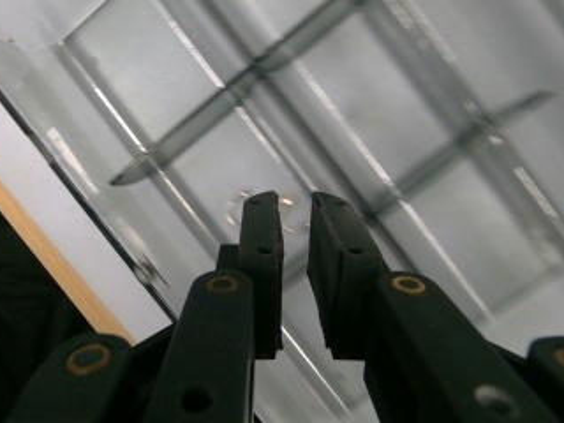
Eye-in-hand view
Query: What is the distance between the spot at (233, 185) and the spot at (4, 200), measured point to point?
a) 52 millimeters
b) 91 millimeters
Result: b
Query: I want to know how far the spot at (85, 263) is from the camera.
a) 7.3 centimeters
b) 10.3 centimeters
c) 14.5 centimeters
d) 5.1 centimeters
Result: c
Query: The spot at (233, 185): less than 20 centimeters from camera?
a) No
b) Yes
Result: b
